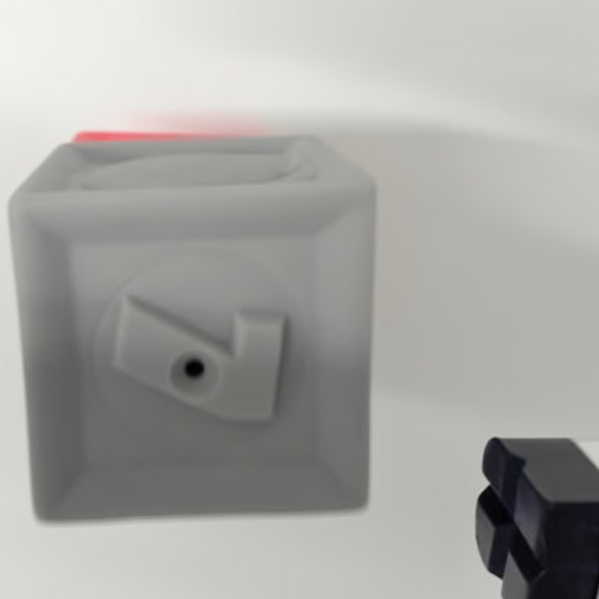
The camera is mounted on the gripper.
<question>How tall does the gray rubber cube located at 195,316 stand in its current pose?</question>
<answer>approximately 10.8 cm</answer>
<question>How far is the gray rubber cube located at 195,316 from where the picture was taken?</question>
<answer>approximately 12.0 cm</answer>
